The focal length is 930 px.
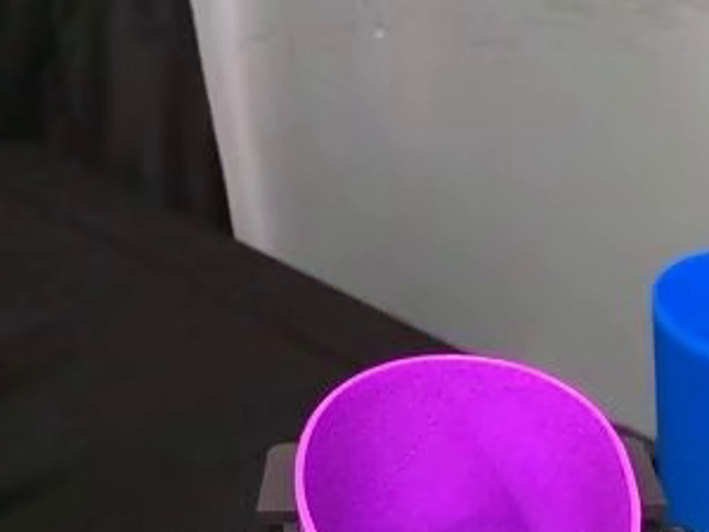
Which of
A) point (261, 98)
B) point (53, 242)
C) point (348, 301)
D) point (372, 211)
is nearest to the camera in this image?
point (348, 301)

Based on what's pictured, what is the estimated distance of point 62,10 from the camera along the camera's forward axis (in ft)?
3.021

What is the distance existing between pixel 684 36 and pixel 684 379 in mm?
509

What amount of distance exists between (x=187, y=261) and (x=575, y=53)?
35.4 cm

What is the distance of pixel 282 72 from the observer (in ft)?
3.347

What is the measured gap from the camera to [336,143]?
3.283ft

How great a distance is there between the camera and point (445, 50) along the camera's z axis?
0.842 m

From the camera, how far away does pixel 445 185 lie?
2.989 feet

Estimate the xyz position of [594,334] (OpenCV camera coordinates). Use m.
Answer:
(0.218, 0.061, 0.850)

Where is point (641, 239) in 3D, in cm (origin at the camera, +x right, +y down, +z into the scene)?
(24.0, -2.2, 77.0)

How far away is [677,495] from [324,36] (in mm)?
765

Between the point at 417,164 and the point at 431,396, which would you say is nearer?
the point at 431,396

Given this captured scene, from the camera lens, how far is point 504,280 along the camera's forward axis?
0.903m

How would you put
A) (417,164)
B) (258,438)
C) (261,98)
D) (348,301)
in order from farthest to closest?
(261,98) > (417,164) > (348,301) > (258,438)

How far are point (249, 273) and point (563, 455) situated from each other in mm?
477

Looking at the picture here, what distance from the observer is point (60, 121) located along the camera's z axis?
0.963 m

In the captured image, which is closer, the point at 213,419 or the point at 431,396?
the point at 431,396

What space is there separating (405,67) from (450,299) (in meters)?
0.246

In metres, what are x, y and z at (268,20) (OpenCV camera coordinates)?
(-0.094, -0.270, 1.003)

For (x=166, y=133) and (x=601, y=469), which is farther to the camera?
(x=166, y=133)

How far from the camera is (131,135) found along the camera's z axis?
101.0 cm

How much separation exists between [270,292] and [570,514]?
44.9 centimetres

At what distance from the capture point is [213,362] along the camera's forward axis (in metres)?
0.537
